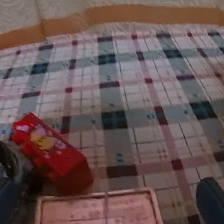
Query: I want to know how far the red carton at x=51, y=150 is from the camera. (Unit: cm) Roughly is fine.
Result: 15 cm
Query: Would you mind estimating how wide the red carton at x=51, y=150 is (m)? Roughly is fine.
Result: 0.03 m
